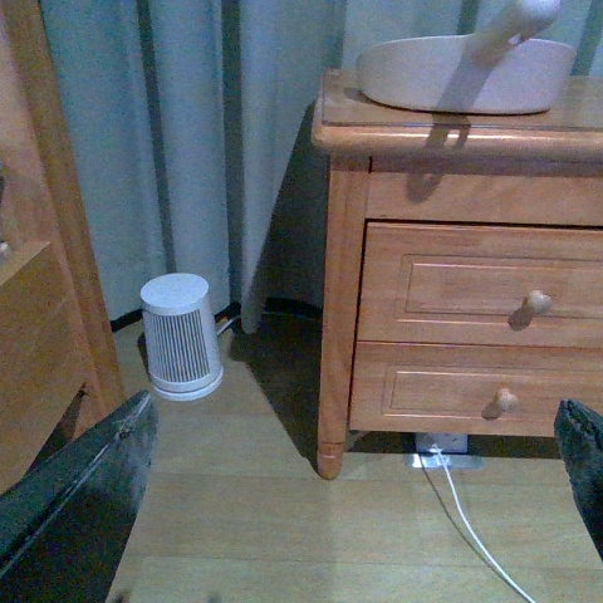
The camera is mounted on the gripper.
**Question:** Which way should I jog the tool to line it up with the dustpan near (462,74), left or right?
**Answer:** right

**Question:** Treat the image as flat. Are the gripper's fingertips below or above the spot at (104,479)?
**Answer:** above

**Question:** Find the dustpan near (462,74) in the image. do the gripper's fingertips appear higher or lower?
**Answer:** lower

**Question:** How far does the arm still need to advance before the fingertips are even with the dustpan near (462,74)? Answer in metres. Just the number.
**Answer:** 0.422

